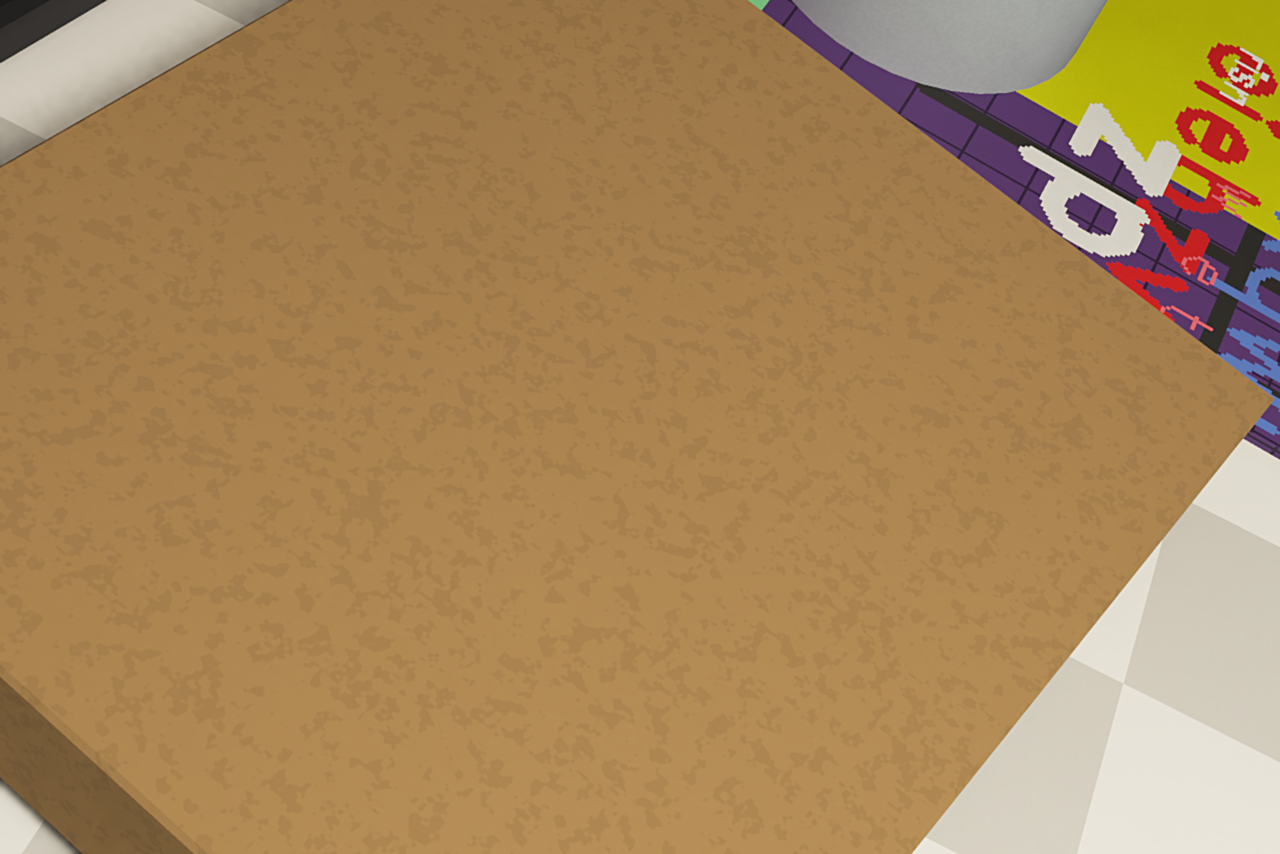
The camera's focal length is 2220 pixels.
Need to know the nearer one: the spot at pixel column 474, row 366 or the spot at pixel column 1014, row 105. spot at pixel column 474, row 366
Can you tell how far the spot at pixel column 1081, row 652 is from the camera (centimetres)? 35.1
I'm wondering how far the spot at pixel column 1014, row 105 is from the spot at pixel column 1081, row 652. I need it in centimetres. 12.3
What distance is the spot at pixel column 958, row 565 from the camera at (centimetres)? 31.9
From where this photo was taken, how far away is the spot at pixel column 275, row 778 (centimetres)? 26.7
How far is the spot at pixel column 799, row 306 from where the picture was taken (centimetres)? 34.1
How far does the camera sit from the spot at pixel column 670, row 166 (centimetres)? 35.2
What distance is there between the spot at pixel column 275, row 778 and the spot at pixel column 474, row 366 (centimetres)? 7.3
